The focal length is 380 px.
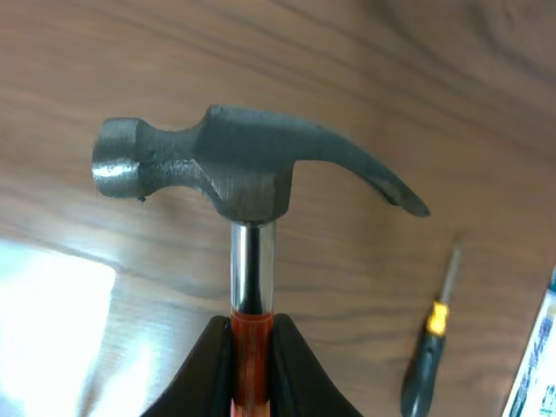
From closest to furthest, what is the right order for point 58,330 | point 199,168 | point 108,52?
1. point 199,168
2. point 108,52
3. point 58,330

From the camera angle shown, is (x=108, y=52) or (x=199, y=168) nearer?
(x=199, y=168)

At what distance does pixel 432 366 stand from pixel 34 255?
1.056ft

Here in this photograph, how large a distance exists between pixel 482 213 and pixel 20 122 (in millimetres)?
359

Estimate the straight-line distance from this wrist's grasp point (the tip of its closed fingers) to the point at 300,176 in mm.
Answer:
205

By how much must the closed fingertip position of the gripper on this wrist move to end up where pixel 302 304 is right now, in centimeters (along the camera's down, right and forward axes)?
(4.2, 2.8, 20.9)

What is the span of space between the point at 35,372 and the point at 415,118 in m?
0.361

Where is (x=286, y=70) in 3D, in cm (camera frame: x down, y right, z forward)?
(-10.1, 0.6, 27.6)

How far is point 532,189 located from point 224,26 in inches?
10.54

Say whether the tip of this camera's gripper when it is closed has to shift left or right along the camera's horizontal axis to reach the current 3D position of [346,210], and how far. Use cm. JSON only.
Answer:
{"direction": "right", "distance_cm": 6.1}

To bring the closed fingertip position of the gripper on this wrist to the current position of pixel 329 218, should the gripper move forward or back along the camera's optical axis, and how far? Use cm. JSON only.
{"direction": "forward", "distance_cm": 20.1}

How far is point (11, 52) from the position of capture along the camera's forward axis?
251mm

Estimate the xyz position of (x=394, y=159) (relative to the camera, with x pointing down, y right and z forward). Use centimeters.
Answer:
(-3.8, 8.8, 29.5)

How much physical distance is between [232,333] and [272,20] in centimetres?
24.7

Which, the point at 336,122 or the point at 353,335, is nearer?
the point at 336,122

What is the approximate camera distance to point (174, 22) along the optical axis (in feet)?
0.859

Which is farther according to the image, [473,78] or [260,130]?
[473,78]

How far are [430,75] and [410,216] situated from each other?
0.106 metres

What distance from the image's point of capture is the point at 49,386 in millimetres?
289

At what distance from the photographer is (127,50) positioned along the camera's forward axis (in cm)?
26.1

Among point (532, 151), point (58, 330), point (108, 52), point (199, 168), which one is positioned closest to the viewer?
point (199, 168)

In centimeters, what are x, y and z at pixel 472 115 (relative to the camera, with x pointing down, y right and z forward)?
(-7.1, 14.6, 29.7)

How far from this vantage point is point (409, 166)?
29.7 centimetres

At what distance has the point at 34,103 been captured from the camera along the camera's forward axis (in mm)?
258

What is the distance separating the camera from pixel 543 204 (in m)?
0.314

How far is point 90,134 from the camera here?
0.872 feet

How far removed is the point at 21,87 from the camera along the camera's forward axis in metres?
0.255
